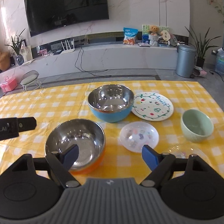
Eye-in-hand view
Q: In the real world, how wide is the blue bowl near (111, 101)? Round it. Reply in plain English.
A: It measures about 12cm.
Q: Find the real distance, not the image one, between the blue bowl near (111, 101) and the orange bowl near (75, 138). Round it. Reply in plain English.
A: The distance is about 16cm.
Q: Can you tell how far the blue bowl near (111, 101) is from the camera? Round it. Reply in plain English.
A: About 38cm.
